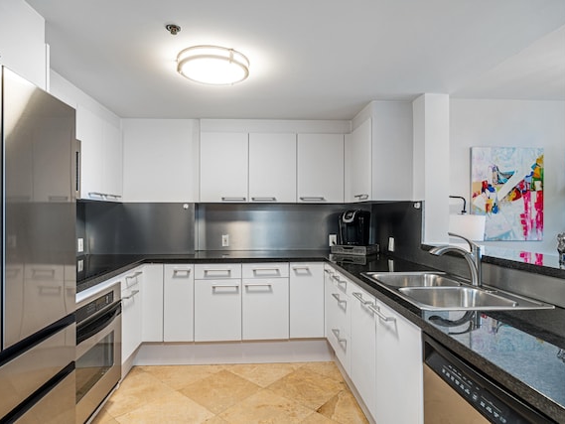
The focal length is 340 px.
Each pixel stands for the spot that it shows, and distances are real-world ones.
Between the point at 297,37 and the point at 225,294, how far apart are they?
80.3 inches

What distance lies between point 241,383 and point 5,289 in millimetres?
1952

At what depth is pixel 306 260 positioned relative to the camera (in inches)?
116

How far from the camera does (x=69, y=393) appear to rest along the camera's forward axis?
57.4 inches

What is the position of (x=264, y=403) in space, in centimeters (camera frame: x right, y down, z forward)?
(-12, 130, 232)

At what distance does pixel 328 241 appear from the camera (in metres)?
3.59

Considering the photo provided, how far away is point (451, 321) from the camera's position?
1273 mm

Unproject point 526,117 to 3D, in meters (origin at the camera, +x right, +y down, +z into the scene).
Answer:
(2.23, -0.86, 3.19)

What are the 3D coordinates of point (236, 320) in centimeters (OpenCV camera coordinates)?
(-39, 92, 289)

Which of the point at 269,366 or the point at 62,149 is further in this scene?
the point at 269,366

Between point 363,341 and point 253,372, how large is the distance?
117cm

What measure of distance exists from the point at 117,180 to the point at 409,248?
259 centimetres

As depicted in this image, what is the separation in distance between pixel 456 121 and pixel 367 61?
1541 millimetres

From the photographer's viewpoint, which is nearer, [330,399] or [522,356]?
[522,356]

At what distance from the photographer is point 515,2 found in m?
1.46

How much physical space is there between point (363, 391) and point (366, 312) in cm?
49

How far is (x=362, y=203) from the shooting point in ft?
10.6

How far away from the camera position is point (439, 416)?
120 centimetres

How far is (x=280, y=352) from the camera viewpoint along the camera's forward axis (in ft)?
9.84

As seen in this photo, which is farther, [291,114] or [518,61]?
[291,114]

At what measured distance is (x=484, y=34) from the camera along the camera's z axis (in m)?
1.72

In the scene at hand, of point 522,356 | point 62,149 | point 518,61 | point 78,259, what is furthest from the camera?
point 78,259

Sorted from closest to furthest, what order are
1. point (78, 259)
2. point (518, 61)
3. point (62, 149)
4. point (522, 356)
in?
1. point (522, 356)
2. point (62, 149)
3. point (518, 61)
4. point (78, 259)
